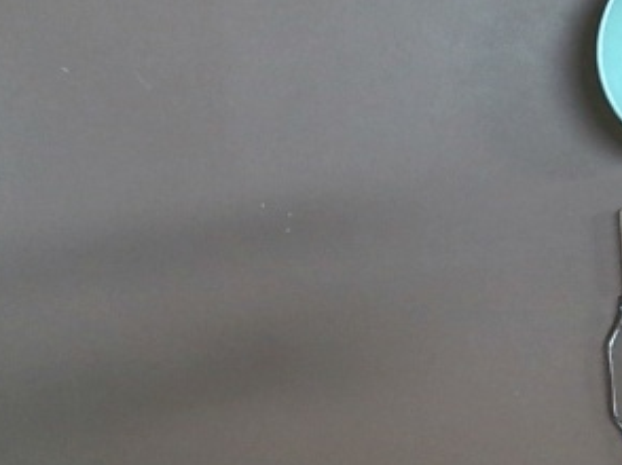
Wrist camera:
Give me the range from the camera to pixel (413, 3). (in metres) 0.538 meters, roughly.
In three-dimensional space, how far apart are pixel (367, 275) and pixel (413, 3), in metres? My estimate is 0.186 meters.
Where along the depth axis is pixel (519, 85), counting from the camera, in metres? Roughly 0.539 meters.
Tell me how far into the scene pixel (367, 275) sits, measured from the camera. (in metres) That's 0.566 meters.
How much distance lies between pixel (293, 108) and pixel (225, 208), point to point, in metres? Around 0.083 meters.
